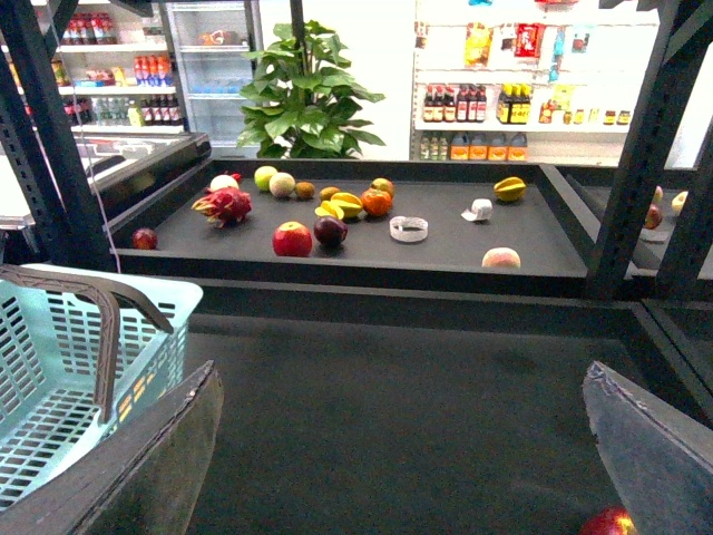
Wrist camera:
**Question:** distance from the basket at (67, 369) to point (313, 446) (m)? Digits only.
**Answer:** 0.410

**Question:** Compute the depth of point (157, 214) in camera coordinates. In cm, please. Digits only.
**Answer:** 119.0

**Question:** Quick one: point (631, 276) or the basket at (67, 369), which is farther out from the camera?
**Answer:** point (631, 276)

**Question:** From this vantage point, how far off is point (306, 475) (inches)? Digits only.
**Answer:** 22.0

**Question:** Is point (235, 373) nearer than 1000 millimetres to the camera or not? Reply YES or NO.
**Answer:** YES

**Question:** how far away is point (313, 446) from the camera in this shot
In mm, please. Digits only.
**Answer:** 594

